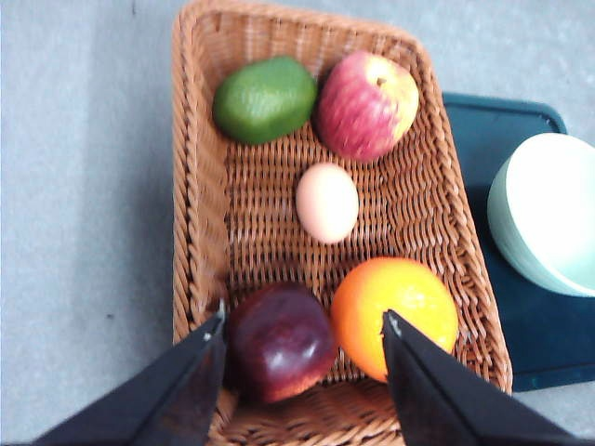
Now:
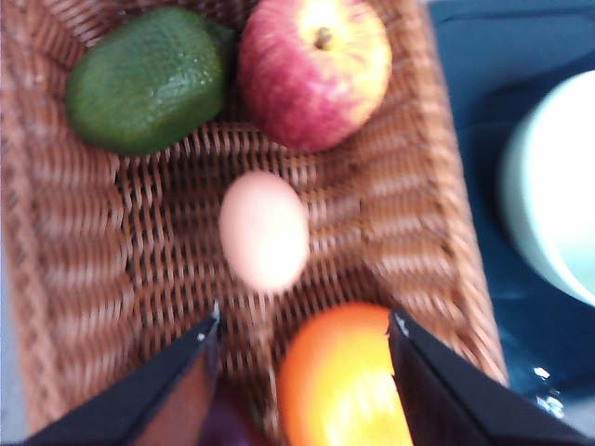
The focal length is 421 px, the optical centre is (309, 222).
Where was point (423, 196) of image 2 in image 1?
[435, 191]
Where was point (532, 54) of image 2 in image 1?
[503, 134]
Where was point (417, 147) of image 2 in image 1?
[432, 159]
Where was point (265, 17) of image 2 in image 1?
[347, 65]
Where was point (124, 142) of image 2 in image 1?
[250, 126]
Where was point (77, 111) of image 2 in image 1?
[225, 103]
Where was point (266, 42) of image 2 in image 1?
[348, 75]
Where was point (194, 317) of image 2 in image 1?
[267, 265]
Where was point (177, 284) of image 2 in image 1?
[257, 240]
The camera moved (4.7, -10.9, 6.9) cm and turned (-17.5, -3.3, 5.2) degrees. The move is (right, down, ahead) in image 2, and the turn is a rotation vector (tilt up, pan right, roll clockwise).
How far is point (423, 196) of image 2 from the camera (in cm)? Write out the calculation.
In image 1: (435, 191)
Lens distortion: small
With the camera's turn undone = (435, 191) rotated by (17.5, 3.3, -5.2) degrees = (463, 38)
Disparity in y = 38 - 196 = -158 px
Pixels from centre = 38 - 222 = -184 px
Depth = (focal length * move down - pixels from centre * move ahead) / disparity = (421 * (-10.9) - (-184) * 6.9) / (-158) = (-4588.9 - (-1269.6)) / (-158) = -3319.3 / (-158) = 21.0 cm
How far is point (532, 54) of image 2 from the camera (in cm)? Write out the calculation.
In image 1: (503, 134)
Lens distortion: small
With the camera's turn undone = (503, 134) rotated by (17.5, 3.3, -5.2) degrees = (545, -42)
Disparity in y = -42 - 54 = -96 px
Pixels from centre = -42 - 222 = -264 px
Depth = (focal length * move down - pixels from centre * move ahead) / disparity = (421 * (-10.9) - (-264) * 6.9) / (-96) = (-4588.9 - (-1821.6)) / (-96) = -2767.3 / (-96) = 28.8 cm
